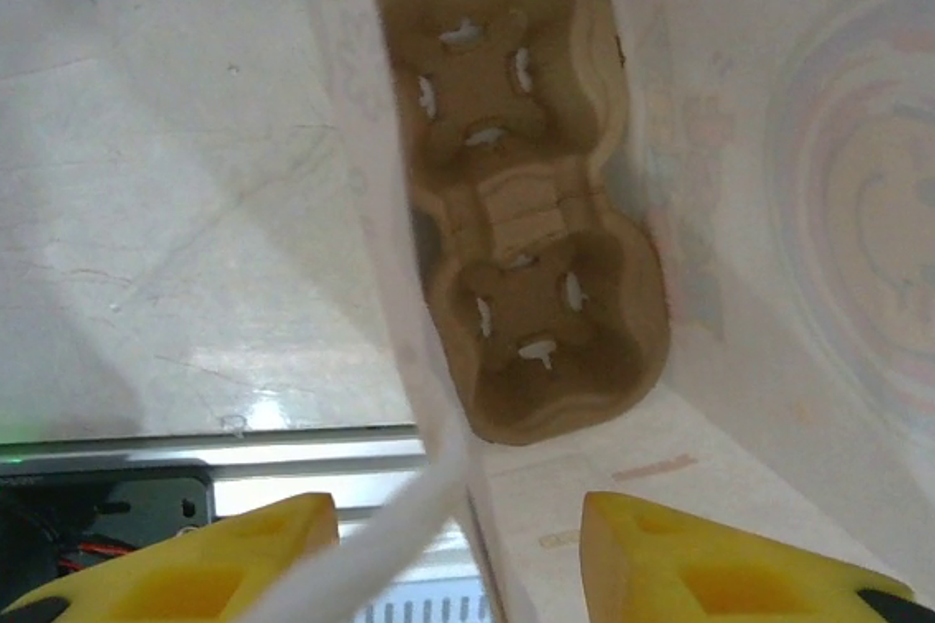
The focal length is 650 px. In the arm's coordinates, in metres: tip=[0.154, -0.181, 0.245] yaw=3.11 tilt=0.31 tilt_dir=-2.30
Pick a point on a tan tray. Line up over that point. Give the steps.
Tan tray: pixel (513, 198)
Going straight down, the gripper lands at: (357, 254)
Offset right in the picture ~ 0.063 m
Offset up in the picture ~ 0.030 m
Picture right, in the arm's axes = (cos(yaw), sin(yaw)) = (cos(3.11), sin(3.11)) = (-1.000, 0.032)
Picture up, in the arm's axes = (-sin(yaw), cos(yaw)) = (-0.032, -1.000)
Move = offset right * picture right + offset up * picture up = 0.063 * (-1.000, 0.032) + 0.030 * (-0.032, -1.000) = (-0.064, -0.028) m
New position = tip + move = (0.154, -0.181) + (-0.064, -0.028) = (0.090, -0.209) m
Distance to move = sqrt((-0.064)**2 + (-0.028)**2) = 0.070 m
Lined up to begin with (within 0.02 m)? 0.070 >= 0.02, so no
